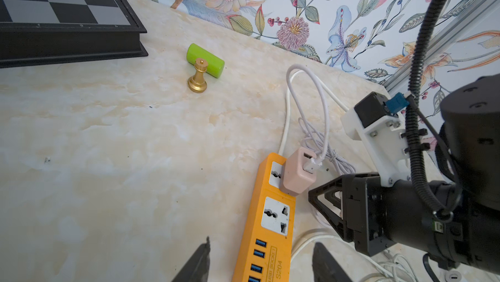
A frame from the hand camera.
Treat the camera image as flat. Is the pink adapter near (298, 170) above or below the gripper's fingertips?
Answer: The pink adapter near (298, 170) appears above the gripper's fingertips in the camera image.
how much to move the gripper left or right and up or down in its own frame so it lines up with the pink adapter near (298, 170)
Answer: The alignment correction needed for the pink adapter near (298, 170) in the tool frame is 1.6 in right and 0.9 in down.
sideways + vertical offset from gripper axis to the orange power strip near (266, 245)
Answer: It's 0.2 in right and 3.2 in down in the gripper's frame.
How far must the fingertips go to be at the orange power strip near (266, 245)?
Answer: Estimated at 4.1 in.
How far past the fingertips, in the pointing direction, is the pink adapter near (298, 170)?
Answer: Approx. 4.3 in.
